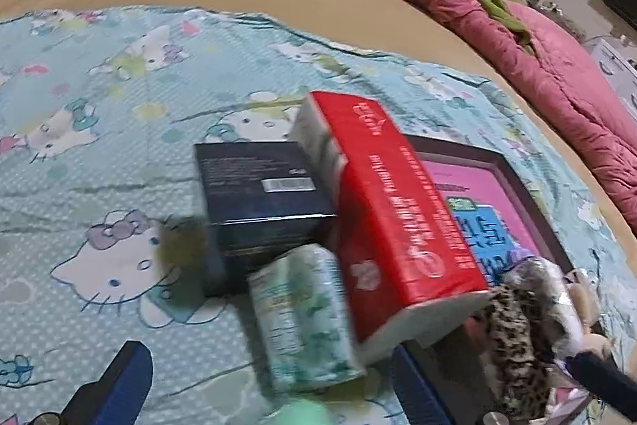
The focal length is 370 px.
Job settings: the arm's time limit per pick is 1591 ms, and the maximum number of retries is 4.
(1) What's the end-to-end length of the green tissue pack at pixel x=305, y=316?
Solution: 79 mm
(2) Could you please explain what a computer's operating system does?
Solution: An operating system manages a computer's hardware and lets other programs run on it.
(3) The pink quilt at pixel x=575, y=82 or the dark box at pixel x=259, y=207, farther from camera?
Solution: the pink quilt
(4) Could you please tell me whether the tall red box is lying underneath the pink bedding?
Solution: No, it isn't.
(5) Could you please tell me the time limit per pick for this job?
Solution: The time limit per pick is 1591 ms.
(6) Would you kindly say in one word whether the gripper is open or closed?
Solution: Open
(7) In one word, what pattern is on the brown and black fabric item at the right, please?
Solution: Leopard
